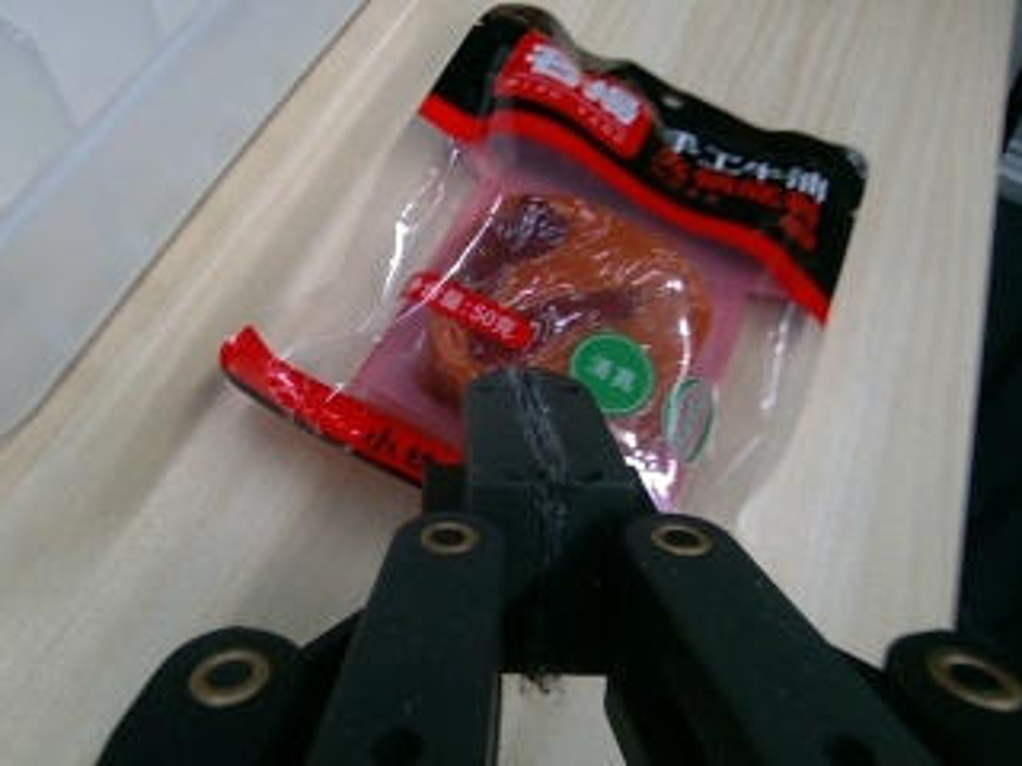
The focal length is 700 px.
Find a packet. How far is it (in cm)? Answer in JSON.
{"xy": [611, 234], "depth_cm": 15.1}
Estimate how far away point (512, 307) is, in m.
0.142
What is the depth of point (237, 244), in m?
0.167
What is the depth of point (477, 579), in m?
0.063
